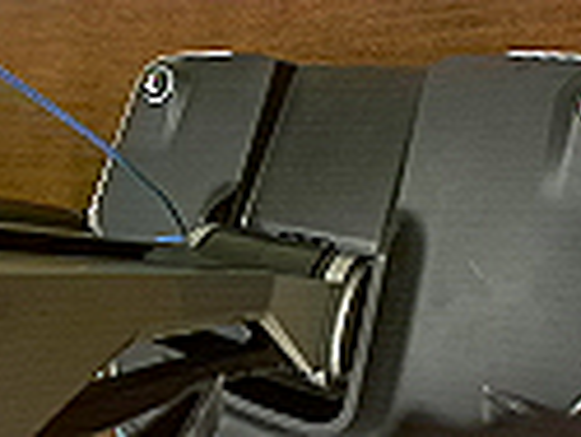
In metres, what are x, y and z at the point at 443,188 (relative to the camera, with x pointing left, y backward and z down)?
(-0.151, -0.411, -0.030)

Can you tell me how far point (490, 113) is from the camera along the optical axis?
1.354 feet

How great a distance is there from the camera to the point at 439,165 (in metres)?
0.42

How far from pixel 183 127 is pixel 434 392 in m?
0.44

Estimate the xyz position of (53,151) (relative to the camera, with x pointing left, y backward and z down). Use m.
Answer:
(0.563, -1.005, -0.161)

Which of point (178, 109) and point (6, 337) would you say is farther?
point (178, 109)

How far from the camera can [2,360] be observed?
13.0 cm

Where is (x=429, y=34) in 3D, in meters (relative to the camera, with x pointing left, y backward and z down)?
(-0.233, -0.697, -0.308)

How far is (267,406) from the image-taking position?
16.11 inches

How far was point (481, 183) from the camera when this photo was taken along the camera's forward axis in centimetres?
40.1

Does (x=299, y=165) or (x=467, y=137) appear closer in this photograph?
(x=467, y=137)

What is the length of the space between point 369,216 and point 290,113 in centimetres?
18.7

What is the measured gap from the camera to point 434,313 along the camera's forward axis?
385mm

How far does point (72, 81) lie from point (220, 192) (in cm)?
70.7

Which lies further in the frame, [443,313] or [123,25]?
[123,25]

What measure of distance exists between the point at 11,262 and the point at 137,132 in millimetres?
494

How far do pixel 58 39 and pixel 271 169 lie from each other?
81.1cm

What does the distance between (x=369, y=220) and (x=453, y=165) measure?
0.340ft

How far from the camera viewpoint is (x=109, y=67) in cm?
95.6

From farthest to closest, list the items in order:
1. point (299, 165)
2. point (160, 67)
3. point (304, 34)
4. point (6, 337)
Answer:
1. point (304, 34)
2. point (160, 67)
3. point (299, 165)
4. point (6, 337)

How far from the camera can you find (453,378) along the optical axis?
368mm

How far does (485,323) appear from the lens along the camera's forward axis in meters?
0.37

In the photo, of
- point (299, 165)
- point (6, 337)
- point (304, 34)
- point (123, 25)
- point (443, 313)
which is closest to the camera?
point (6, 337)
